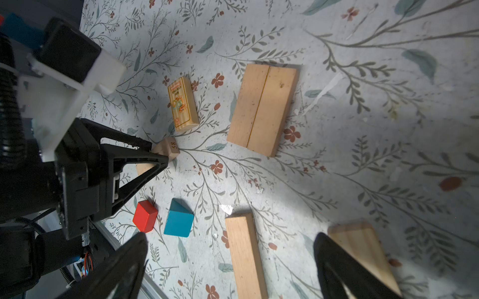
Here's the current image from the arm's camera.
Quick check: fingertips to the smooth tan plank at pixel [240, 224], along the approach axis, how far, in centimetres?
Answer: 5.0 centimetres
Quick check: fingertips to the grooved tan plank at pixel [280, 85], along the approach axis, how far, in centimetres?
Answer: 9.3 centimetres
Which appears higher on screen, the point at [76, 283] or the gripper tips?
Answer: The gripper tips
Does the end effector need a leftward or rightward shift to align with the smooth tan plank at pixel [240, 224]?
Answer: Right
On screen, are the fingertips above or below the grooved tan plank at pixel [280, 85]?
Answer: Below
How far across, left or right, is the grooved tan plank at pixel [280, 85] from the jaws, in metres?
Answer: Right: 0.045 metres
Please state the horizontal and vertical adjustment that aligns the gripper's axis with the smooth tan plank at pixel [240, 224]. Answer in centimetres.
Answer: Right: 1.0 centimetres; down: 4.8 centimetres
